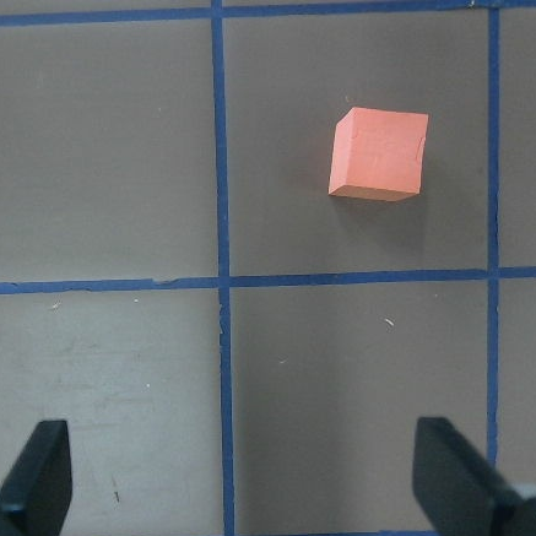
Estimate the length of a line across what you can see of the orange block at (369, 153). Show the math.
True size ≈ 7.2 cm
Edges: (334, 150), (420, 159)
Size in pixels = √((420 - 334)² + (159 - 150)²) = 86 px
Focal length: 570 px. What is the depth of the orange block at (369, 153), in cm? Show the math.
Depth = focal length · true size / size in pixels = 570 · 7.2 / 86 = 47.7 cm
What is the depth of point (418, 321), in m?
0.517
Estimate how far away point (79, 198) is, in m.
0.515
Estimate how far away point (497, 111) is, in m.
0.506
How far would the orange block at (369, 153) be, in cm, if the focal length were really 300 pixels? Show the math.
Depth = focal length · true size / size in pixels = 300 · 7.2 / 86 = 25.1 cm
